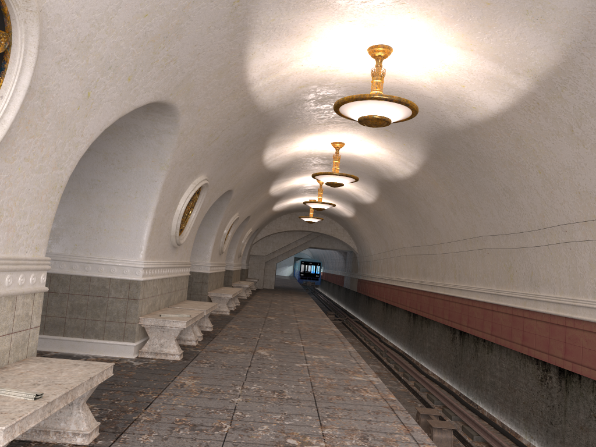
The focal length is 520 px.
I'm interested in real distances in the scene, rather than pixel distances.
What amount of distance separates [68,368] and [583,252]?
5.94 meters

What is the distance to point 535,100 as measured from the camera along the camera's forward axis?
5874mm

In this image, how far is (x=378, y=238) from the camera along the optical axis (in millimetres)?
19105

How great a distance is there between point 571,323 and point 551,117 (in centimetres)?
273

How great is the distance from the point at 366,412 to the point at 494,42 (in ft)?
13.1

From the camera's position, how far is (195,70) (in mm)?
5030

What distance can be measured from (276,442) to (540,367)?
17.3ft

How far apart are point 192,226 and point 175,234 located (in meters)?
0.93

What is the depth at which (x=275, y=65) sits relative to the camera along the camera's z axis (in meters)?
6.15

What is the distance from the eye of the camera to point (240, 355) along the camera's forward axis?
287 inches

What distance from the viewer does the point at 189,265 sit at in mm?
9725

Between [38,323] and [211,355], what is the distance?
3.50 metres

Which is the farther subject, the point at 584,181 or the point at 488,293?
the point at 488,293

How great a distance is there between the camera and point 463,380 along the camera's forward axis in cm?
1065

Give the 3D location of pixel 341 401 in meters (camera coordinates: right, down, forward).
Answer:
(0.45, 1.81, 5.24)

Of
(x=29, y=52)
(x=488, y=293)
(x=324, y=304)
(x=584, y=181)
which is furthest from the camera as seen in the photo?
(x=324, y=304)

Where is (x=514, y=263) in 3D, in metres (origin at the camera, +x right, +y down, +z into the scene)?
(3.53, 0.66, 8.42)

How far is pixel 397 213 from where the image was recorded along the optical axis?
48.1 feet

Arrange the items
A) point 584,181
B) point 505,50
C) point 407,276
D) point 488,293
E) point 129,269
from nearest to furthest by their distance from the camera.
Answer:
point 505,50, point 584,181, point 129,269, point 488,293, point 407,276

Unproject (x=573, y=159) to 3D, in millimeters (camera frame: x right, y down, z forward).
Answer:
(3219, -744, 6029)

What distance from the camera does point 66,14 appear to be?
2.99 meters

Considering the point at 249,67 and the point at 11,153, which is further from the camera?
the point at 249,67
